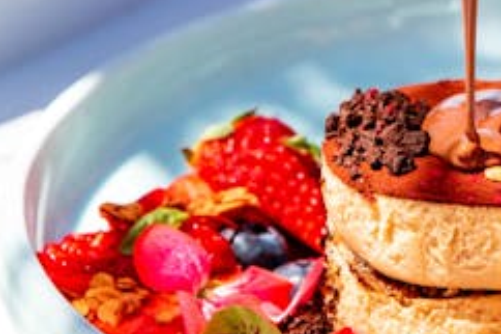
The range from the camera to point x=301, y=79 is 0.880 meters.
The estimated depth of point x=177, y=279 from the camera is 0.760 meters.
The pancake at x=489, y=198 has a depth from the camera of 0.752 meters.
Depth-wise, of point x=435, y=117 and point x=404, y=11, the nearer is point x=435, y=117.
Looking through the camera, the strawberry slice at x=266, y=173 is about 0.800 meters away.
